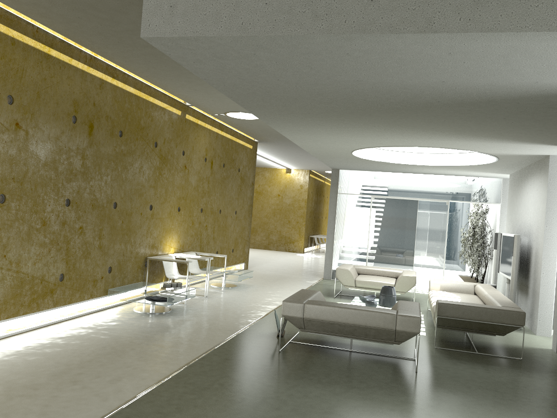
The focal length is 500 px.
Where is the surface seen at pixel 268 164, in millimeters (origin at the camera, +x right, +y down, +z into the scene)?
(-382, -1672, 18891)

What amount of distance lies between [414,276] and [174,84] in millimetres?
5314

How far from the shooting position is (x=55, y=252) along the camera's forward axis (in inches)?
233

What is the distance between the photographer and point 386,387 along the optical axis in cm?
462

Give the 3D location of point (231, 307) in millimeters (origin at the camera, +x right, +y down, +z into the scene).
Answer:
(-724, 1532, 7835)

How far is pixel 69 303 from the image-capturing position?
6.23 meters

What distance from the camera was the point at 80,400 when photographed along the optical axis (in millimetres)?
3800

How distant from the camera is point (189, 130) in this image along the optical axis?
9.13 metres

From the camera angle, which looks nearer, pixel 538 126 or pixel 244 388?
pixel 244 388

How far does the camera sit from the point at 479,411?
4194 millimetres

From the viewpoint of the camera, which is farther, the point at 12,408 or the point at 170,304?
the point at 170,304

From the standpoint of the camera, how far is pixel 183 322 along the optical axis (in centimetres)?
660

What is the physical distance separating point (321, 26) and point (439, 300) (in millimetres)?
4247

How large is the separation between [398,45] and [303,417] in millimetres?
2771

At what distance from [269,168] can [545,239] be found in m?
13.6

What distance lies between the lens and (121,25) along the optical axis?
5.15 meters

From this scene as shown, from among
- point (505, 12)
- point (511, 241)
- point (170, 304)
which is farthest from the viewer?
point (511, 241)

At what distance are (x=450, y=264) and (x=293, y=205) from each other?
6287 millimetres

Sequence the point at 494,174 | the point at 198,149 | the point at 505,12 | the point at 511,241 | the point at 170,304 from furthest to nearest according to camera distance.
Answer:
the point at 494,174 > the point at 198,149 > the point at 511,241 > the point at 170,304 > the point at 505,12

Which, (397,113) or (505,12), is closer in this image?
(505,12)

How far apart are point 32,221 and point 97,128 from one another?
158 cm

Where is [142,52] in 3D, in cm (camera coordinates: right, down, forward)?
(-161, -186, 601)

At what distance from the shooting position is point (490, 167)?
9639 mm
